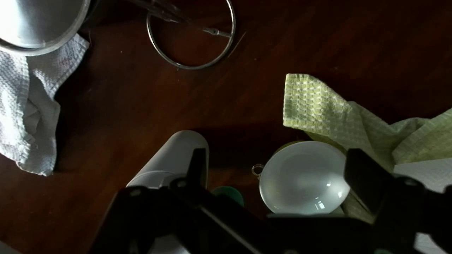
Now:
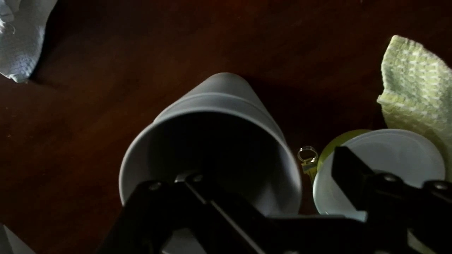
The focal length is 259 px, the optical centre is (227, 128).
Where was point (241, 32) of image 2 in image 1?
[182, 102]
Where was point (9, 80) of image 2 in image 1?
[41, 176]
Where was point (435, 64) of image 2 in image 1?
[319, 87]
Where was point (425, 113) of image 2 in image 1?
[313, 127]
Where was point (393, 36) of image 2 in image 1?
[286, 75]
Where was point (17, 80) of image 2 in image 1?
[46, 175]
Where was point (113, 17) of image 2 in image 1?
[96, 116]
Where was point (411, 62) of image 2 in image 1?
[304, 89]
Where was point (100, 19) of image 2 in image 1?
[88, 120]
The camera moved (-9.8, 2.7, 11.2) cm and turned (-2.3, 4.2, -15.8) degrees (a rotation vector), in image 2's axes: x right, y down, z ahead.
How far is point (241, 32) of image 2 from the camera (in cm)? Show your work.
In image 1: (182, 102)
Lens distortion: small
Without the rotation = (182, 102) rotated by (2.3, -4.2, 15.8) degrees = (173, 77)
Disparity in x = 173 - 241 = -68 px
Pixels from centre = 173 - 227 = -54 px
Depth = (focal length * move right - pixels from centre * move ahead) / disparity = (259 * (-9.8) - (-54) * 11.2) / (-68) = (-2538.2 - (-604.8)) / (-68) = -1933.4 / (-68) = 28.4 cm
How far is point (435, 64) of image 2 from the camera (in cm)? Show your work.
In image 1: (319, 87)
Lens distortion: small
Without the rotation = (319, 87) rotated by (2.3, -4.2, 15.8) degrees = (308, 101)
Disparity in x = 308 - 435 = -127 px
Pixels from centre = 308 - 227 = 81 px
Depth = (focal length * move right - pixels from centre * move ahead) / disparity = (259 * (-9.8) - 81 * 11.2) / (-127) = (-2538.2 - 907.2) / (-127) = -3445.4 / (-127) = 27.1 cm
